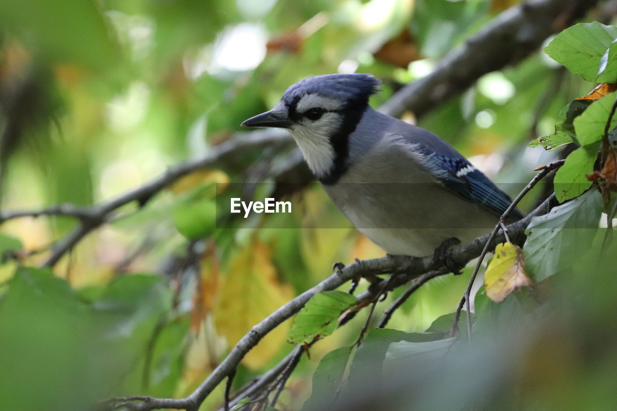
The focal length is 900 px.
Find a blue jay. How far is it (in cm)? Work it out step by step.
Pixel: (385, 167)
Opposite edges: (284, 96), (481, 234)
Apparent size = sqrt((481 - 284)**2 + (234 - 96)**2) = 241 px
Physical size ~ 14.0 cm
Distance = focal length * physical size / apparent size = 900 * 14.0 / 241 = 52.3 cm
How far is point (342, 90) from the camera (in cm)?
52.8
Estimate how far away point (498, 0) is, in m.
0.66
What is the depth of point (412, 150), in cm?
52.1
